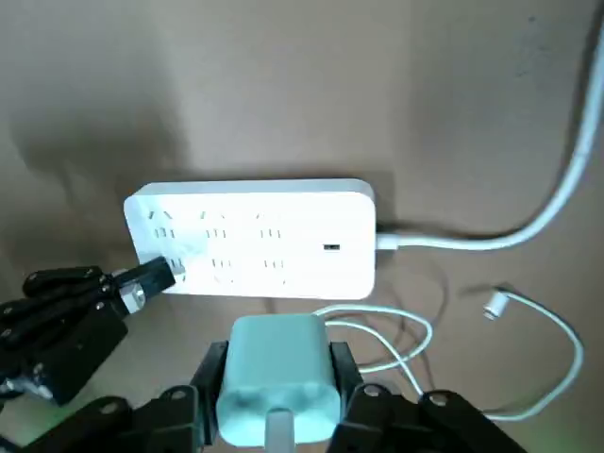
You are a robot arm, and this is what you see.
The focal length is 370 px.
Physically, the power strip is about 0.182 m in length.
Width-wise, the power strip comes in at 0.090 m.
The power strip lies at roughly 0.259 m from the camera.
